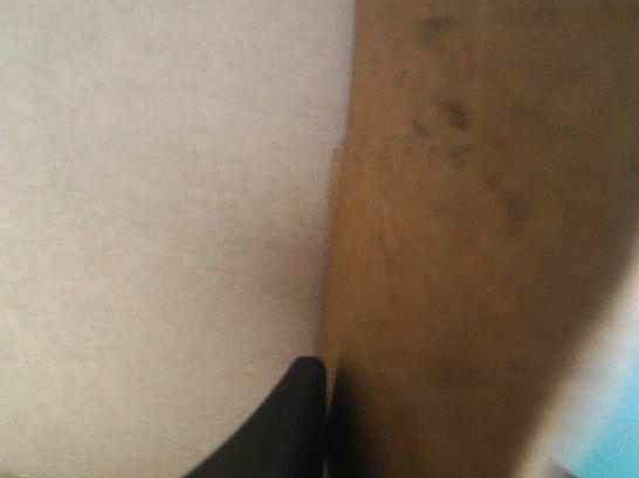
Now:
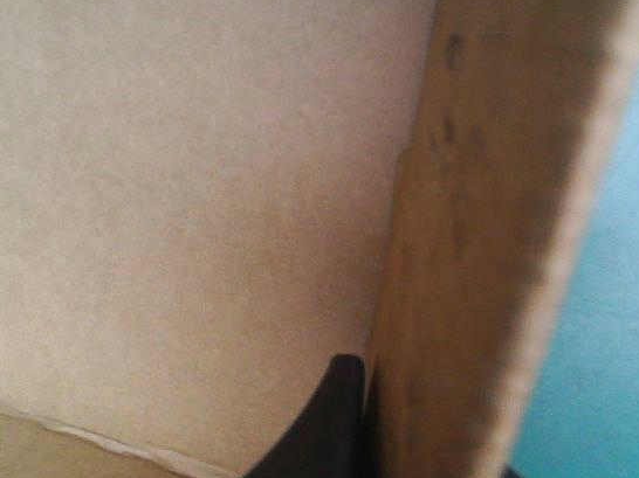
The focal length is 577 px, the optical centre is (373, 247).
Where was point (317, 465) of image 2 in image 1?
on the gripper
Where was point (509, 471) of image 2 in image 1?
on the gripper
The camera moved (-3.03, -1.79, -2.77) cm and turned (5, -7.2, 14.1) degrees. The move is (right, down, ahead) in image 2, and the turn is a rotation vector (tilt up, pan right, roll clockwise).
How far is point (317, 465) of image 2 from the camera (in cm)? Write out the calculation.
In image 1: it moves with the camera, so can't triangulate
Depth: about 7.9 cm
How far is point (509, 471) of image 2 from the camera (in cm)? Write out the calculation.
In image 1: it moves with the camera, so can't triangulate
Depth: about 8.0 cm
